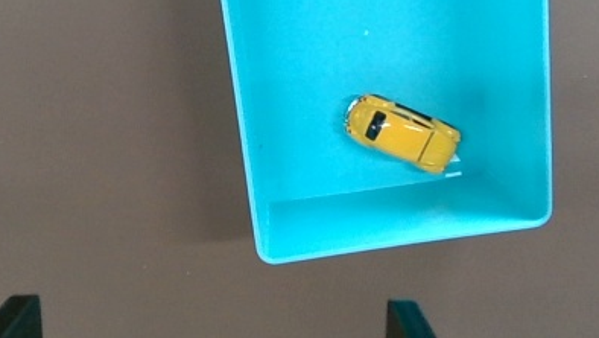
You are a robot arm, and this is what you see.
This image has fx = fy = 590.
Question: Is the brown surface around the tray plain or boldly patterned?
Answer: Plain, no bold pattern

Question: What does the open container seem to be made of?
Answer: It seems to be made of smooth plastic.

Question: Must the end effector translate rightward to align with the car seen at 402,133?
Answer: yes

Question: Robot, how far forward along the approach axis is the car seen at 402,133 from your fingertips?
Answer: approx. 0.357 m

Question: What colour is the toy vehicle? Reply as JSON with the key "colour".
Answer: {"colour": "yellow"}

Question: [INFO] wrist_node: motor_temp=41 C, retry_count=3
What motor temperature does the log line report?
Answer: 41 C

